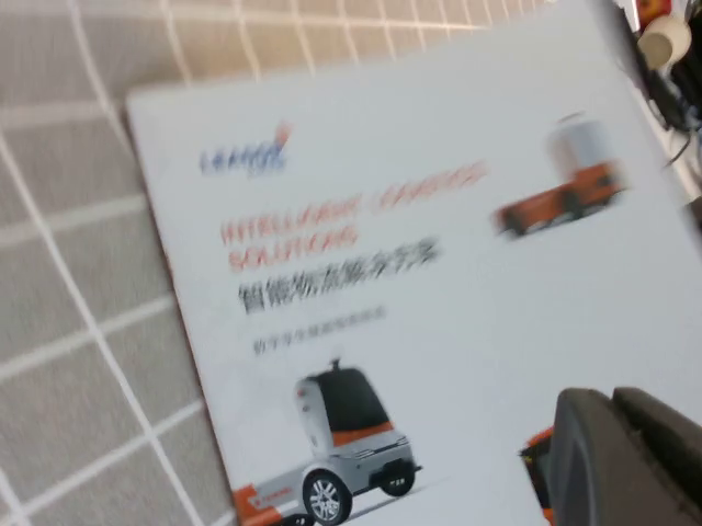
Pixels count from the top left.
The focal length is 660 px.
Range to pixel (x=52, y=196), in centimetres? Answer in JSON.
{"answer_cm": 25}

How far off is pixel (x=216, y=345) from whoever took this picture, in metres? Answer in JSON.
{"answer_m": 0.27}

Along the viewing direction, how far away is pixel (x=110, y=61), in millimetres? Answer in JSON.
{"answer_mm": 287}

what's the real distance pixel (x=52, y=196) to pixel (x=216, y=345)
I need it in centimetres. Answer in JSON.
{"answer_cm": 8}

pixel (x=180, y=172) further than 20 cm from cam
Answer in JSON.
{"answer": true}

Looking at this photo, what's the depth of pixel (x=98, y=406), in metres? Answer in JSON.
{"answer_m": 0.23}

